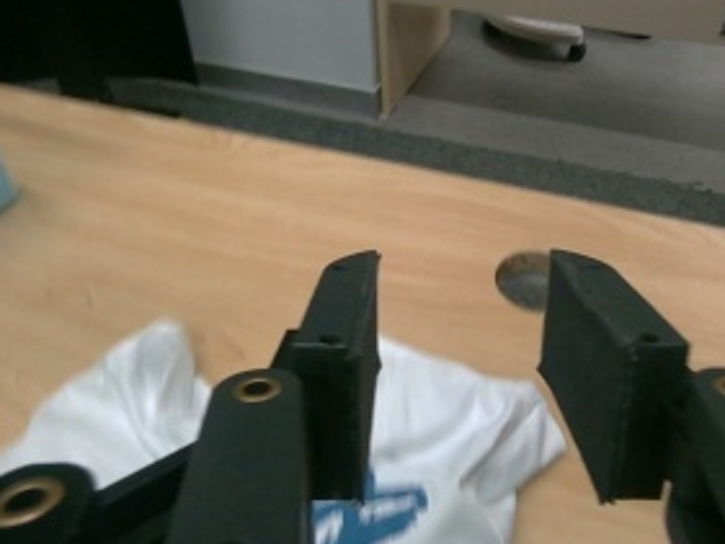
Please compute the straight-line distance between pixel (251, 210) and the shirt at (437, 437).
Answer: 7.9 inches.
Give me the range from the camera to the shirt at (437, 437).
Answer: 10.0 inches.
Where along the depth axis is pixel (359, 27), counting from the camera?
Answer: 53.9 inches.
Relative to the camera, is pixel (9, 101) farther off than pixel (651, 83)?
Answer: No.
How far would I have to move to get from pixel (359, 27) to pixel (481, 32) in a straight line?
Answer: 25.2 inches.
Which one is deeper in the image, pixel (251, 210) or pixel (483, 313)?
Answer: Pixel (251, 210).
